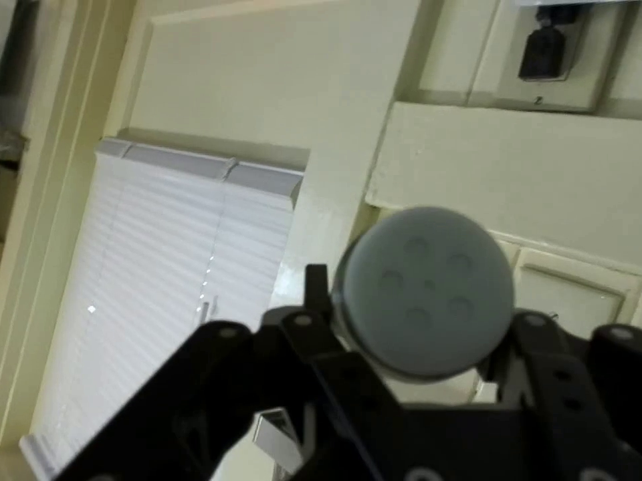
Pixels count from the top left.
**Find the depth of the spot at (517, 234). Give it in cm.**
around 37.0 cm

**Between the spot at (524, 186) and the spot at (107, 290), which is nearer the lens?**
the spot at (524, 186)

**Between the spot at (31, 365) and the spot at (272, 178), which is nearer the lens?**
the spot at (272, 178)

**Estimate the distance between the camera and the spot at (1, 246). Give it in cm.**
around 121.8 cm

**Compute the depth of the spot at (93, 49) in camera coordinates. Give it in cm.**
around 113.6 cm

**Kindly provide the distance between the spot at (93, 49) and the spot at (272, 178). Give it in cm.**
around 74.7 cm

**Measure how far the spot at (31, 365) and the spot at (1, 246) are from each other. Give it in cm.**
around 31.5 cm

